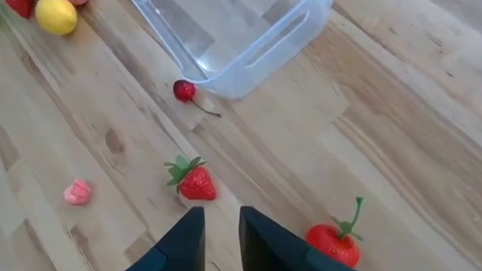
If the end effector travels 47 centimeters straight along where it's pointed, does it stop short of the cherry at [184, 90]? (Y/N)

N

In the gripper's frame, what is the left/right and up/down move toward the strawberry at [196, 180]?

Left by 0.9 centimeters, down by 5.7 centimeters

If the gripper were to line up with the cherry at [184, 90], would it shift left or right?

Left

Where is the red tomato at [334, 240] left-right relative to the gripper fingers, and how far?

Right by 9.6 centimeters

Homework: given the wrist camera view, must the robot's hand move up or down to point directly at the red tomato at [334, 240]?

Down

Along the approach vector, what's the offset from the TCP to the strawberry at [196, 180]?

16.9 centimeters

